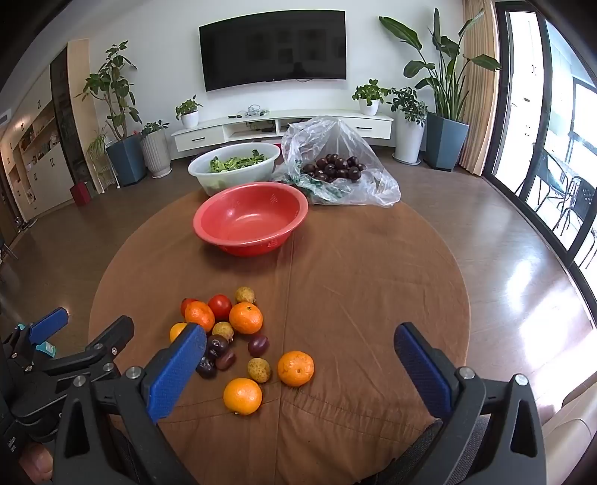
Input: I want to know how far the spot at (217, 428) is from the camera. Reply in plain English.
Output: The camera is separated from the spot at (217, 428) by 17.9 cm.
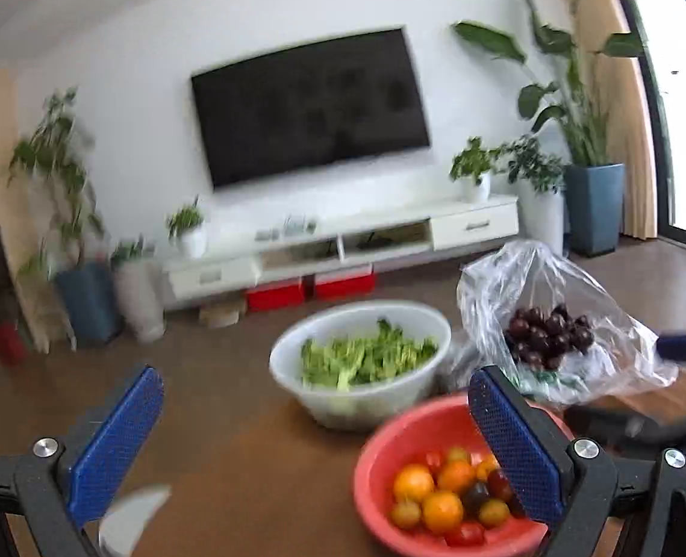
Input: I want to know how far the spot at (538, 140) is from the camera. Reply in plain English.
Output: The camera is separated from the spot at (538, 140) by 201.6 cm.
